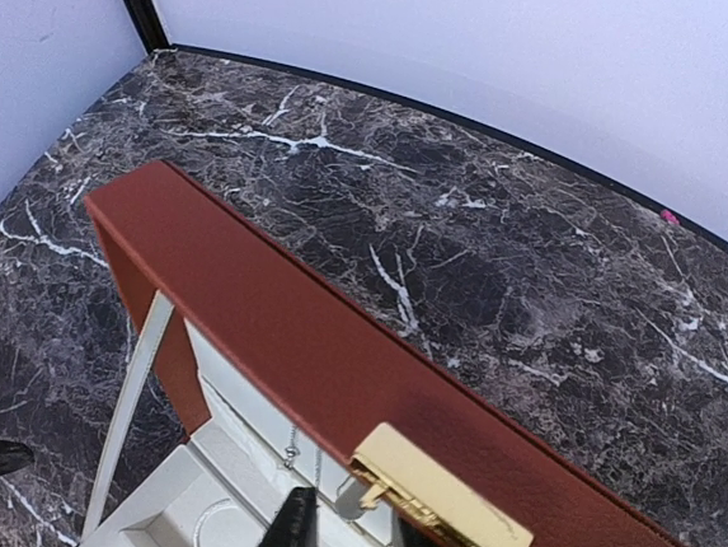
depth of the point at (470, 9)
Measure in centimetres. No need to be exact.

33 centimeters

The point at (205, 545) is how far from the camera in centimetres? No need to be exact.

24 centimeters

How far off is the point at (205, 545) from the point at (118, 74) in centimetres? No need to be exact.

65 centimeters

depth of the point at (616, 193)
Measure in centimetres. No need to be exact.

36 centimeters

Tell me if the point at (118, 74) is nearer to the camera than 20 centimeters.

no

